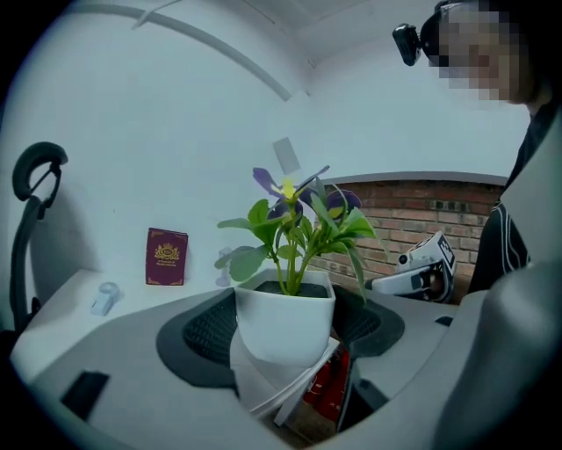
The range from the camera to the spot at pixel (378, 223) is 0.612 m.
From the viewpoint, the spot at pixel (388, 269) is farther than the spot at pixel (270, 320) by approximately 0.465 m.
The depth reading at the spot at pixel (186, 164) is 0.477 m.
